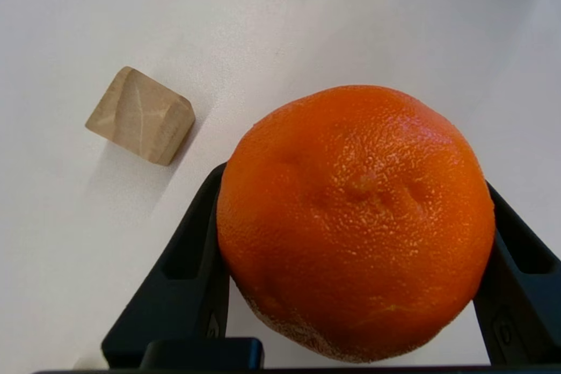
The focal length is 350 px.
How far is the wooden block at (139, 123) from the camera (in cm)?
11.8
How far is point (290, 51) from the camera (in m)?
0.154
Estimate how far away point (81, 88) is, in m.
0.133
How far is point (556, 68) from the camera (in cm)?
19.5
